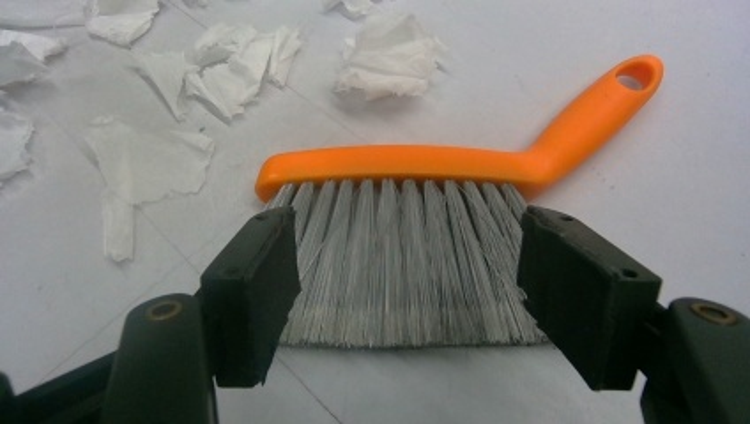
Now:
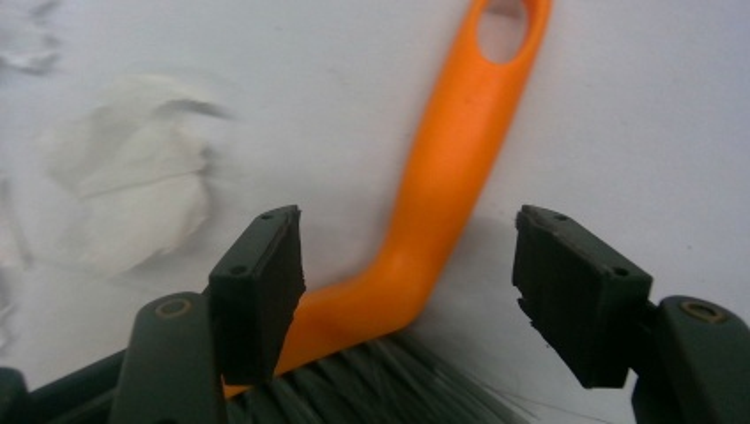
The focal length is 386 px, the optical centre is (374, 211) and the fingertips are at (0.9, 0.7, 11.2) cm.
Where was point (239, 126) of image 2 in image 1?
[452, 79]
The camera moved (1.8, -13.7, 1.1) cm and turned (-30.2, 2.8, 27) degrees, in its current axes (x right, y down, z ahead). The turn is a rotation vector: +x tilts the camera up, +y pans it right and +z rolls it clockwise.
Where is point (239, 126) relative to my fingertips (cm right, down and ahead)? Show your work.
Match in image 1: (452, 79)
Lens distortion: small
With the camera's turn undone = (452, 79) rotated by (30.2, -2.8, -27) degrees = (302, -255)
Shift in y = -255 - 126 = -381 px
Pixels from centre = -255 - 211 = -466 px
Depth = (focal length * move down - pixels from centre * move ahead) / shift = (386 * (-13.7) - (-466) * 1.1) / (-381) = (-5288.2 - (-512.6)) / (-381) = -4775.6 / (-381) = 12.5 cm
Right of the camera = (x - centre x) * depth / focal length = (239 - 374) * 12.5 / 386 = -4.4 cm
Down from the camera = (y - centre y) * depth / focal length = (126 - 211) * 12.5 / 386 = -2.8 cm
From the fingertips = (right, down, depth) - fingertips = (-4.4, -2.8, 12.5) - (0.9, 0.7, 11.2) = (-5.3, -3.5, 1.3) cm
Between the fingers? no
